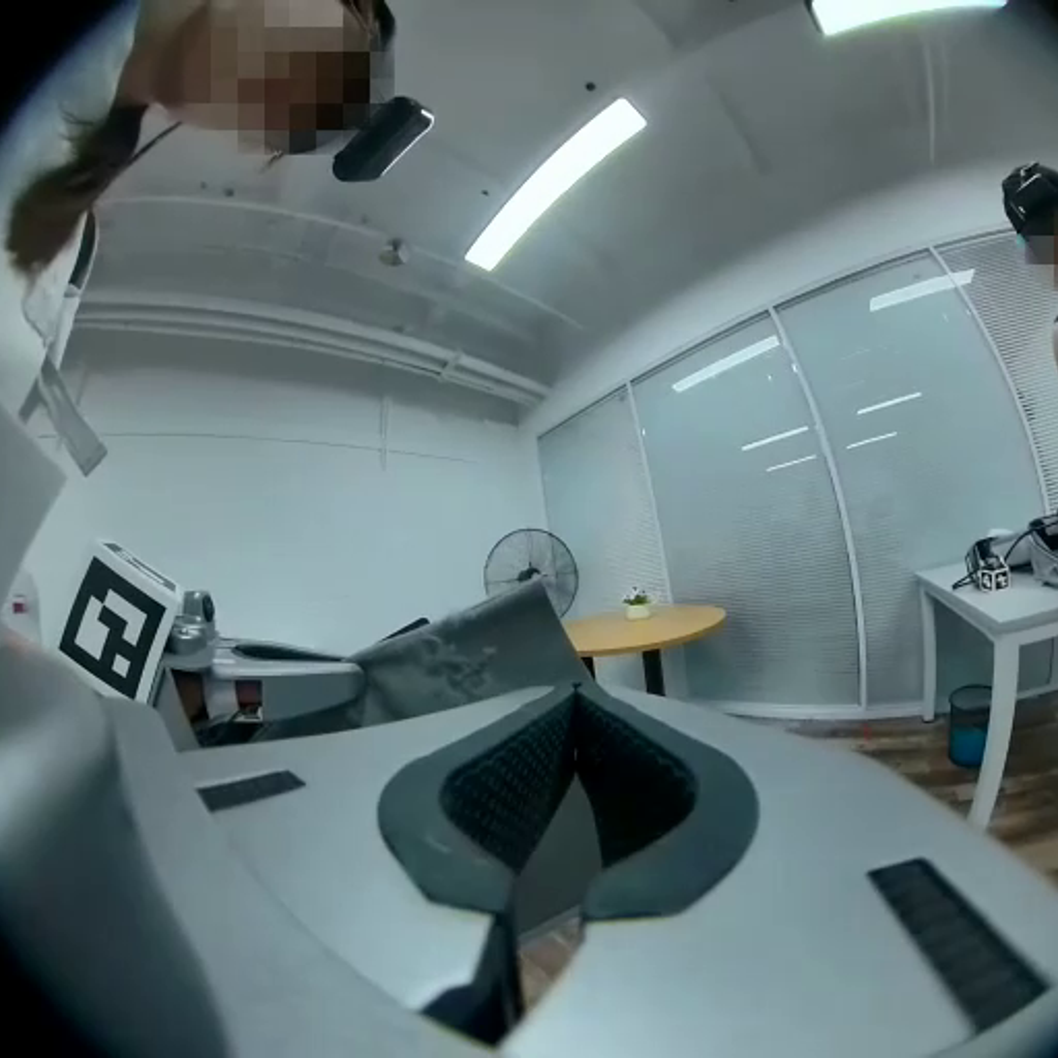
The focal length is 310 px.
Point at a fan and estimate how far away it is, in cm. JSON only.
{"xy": [521, 556], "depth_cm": 240.9}
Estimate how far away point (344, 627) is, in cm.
174.1
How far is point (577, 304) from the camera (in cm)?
259.6
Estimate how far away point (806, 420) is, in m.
1.43
